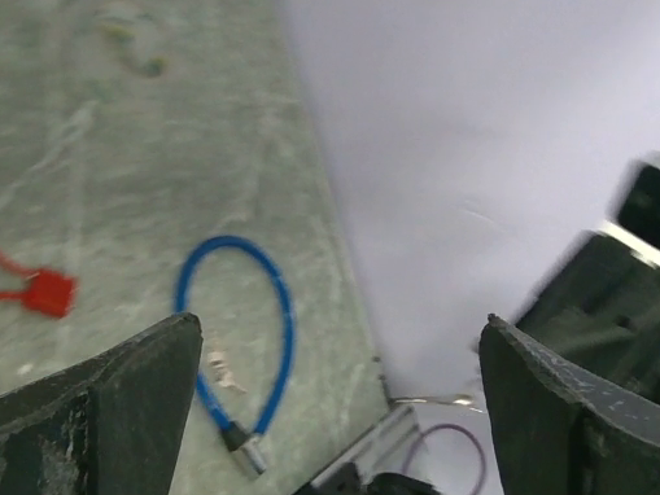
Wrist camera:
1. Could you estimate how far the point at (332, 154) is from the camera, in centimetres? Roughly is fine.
89 cm.
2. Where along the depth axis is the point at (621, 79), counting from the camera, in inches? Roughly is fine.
26 in.
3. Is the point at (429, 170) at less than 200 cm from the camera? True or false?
True.
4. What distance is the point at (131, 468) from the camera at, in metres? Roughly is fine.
0.11 m.
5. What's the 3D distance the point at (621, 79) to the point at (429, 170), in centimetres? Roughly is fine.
27 cm.
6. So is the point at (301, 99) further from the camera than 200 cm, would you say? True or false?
False.
